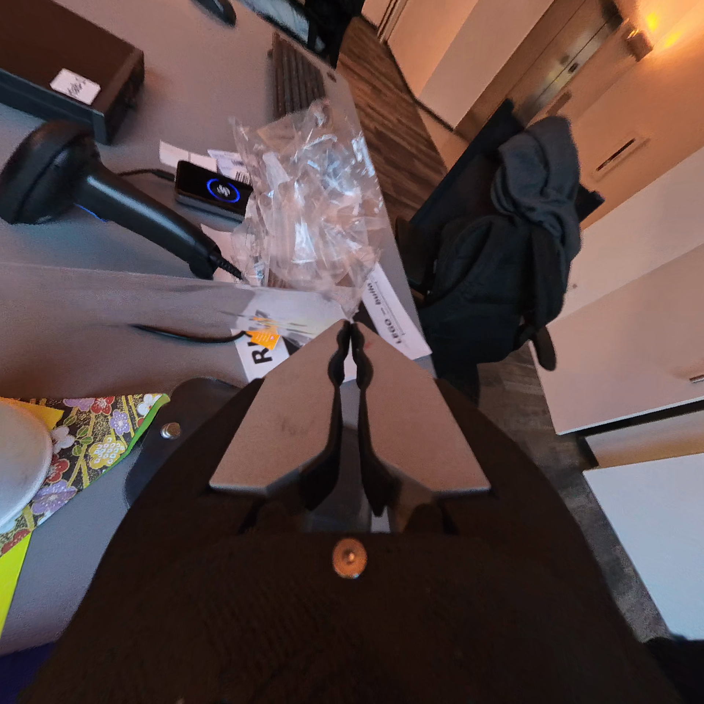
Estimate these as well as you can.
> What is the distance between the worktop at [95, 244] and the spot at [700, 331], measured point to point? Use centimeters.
263.4 centimeters
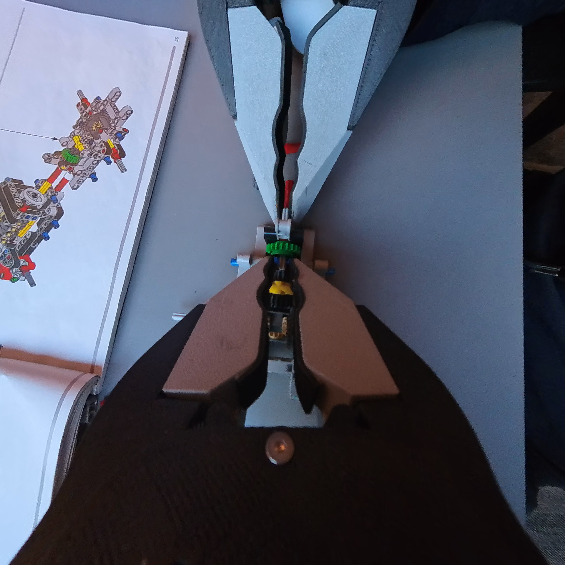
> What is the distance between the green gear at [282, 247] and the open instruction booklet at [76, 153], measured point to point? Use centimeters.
17.0 centimeters
